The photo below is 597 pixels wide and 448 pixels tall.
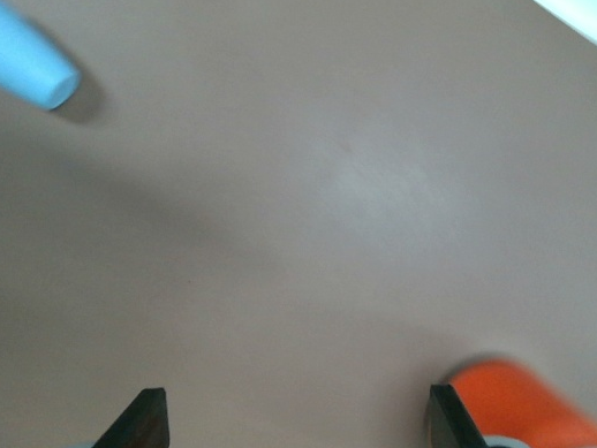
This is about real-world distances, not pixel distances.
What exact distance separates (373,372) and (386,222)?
0.201 m

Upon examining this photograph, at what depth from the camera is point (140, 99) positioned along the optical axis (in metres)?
0.524

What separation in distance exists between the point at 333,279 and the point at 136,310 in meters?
0.244

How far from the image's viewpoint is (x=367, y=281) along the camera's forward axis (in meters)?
0.567

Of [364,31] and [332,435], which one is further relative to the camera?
[332,435]

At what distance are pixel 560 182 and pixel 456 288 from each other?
0.196 metres

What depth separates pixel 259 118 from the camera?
1.753ft

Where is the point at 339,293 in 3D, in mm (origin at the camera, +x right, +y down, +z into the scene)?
(53, 88, 567)

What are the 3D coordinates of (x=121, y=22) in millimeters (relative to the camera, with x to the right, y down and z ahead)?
(-197, -226, 513)

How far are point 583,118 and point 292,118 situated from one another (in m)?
0.379

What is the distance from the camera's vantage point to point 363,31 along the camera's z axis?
528 mm

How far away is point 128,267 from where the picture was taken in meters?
0.548

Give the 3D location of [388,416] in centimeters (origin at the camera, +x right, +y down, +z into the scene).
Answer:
(12.3, 26.1, 59.3)

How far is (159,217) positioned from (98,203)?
71mm

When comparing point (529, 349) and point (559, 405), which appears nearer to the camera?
point (559, 405)

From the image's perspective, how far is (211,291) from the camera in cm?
55.7

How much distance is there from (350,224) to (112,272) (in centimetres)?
29.4

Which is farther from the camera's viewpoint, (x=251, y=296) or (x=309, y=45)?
(x=251, y=296)

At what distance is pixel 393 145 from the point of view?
0.547 m

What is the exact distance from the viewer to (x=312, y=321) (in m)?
0.570

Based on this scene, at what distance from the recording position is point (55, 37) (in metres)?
0.510

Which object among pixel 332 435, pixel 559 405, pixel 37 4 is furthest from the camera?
pixel 332 435

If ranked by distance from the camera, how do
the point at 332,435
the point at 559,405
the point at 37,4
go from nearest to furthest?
1. the point at 559,405
2. the point at 37,4
3. the point at 332,435
